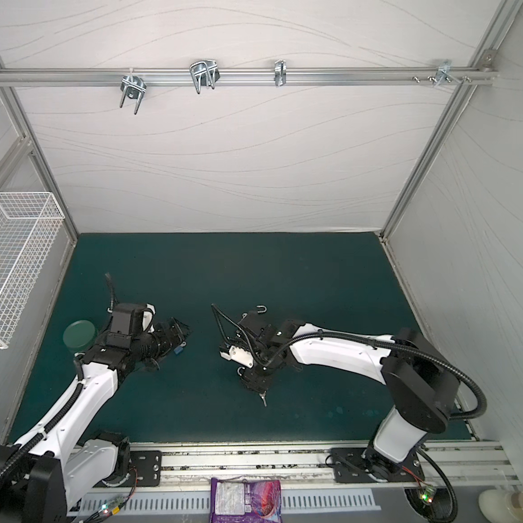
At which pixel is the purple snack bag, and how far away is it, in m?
(239, 508), 0.686 m
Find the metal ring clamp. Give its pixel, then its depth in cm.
(280, 77), 79.9 cm
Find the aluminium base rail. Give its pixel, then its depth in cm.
(192, 464), 76.5 cm
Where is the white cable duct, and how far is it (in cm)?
(94, 507), 70.7 cm
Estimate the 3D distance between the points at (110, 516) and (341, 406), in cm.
58.7
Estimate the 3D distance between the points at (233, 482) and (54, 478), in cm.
47.0
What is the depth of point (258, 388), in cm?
77.9
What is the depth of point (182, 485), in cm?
73.8
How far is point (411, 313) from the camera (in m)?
1.033
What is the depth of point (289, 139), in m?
0.973
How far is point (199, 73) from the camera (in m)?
0.783
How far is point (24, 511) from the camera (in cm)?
39.3
